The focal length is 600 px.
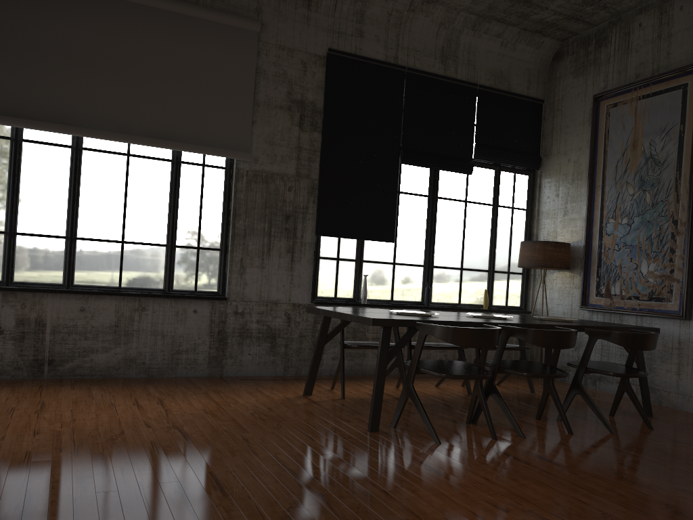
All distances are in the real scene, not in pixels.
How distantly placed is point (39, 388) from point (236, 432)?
2566mm

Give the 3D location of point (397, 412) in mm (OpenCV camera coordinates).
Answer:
(463, 1206, 5430)

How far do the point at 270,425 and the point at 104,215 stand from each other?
3.44 m

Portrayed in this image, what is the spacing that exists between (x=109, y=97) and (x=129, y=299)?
7.66 feet

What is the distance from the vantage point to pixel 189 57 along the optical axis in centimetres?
724

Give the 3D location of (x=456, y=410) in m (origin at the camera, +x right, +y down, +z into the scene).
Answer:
(1.18, 1.40, 6.42)

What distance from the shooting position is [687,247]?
23.6ft

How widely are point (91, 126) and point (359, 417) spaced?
14.5ft

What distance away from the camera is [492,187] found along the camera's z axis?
9.39 meters

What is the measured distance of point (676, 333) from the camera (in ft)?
24.2

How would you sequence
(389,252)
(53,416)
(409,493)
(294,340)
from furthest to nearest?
1. (389,252)
2. (294,340)
3. (53,416)
4. (409,493)

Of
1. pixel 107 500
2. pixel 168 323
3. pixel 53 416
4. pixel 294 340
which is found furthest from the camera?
pixel 294 340

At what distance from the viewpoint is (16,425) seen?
15.6 feet

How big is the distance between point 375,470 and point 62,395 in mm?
3462

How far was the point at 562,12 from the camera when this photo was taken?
8.44 m

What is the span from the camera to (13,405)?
5386mm

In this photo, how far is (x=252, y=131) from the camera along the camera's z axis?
7.64 metres

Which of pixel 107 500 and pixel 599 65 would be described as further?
pixel 599 65

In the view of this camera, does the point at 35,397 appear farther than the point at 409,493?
Yes

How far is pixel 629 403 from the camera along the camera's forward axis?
750 cm

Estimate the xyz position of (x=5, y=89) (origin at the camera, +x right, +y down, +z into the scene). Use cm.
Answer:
(-367, -204, 644)

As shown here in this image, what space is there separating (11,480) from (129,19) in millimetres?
5395

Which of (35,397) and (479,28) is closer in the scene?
(35,397)
